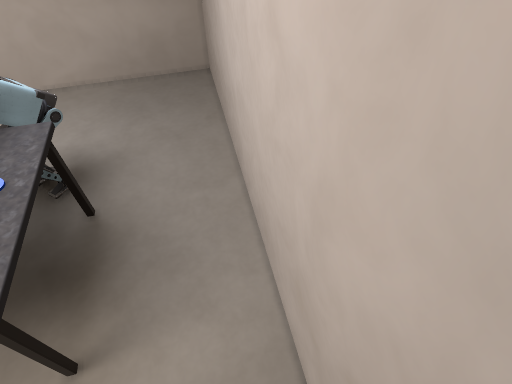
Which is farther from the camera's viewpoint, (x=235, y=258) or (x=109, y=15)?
(x=109, y=15)

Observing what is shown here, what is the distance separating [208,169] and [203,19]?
1.696 m

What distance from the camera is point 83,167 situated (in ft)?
8.283

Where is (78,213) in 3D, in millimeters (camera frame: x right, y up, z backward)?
(-1236, -150, -2219)

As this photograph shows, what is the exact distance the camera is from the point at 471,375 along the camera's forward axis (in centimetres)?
41.8

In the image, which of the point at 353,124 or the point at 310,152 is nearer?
the point at 353,124

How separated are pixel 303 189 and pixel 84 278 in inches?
61.70

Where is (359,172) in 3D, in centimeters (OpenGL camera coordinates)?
(19.9, 3.8, -61.3)

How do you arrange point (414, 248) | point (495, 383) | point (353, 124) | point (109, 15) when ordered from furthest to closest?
point (109, 15) → point (353, 124) → point (414, 248) → point (495, 383)

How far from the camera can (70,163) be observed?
2.557m

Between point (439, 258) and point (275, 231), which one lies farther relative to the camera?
point (275, 231)

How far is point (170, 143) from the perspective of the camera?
270.6 centimetres

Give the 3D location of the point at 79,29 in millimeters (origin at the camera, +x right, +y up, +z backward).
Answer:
(-1652, 1521, -2981)

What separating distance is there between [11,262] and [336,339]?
1149mm

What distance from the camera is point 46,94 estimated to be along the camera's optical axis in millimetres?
2068

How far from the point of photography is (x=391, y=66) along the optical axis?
45.9 cm

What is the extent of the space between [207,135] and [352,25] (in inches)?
91.21

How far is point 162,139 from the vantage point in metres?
2.742

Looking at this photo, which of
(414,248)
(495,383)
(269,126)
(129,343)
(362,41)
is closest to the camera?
(495,383)

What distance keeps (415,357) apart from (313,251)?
483mm

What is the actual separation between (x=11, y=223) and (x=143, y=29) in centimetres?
253.1

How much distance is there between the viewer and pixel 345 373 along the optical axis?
3.040ft

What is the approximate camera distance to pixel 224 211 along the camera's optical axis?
221.5cm
